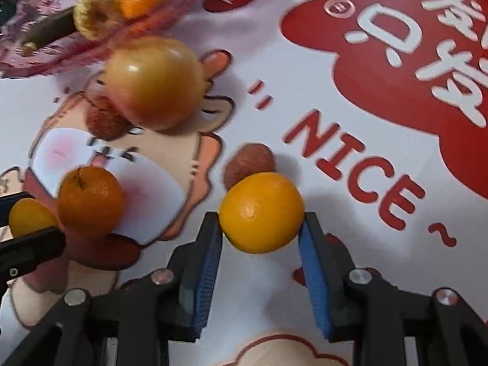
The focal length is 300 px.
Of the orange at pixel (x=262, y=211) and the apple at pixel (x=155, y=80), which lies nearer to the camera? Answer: The orange
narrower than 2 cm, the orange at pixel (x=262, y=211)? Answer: No
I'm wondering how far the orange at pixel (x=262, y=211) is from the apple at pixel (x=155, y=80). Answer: 98 mm
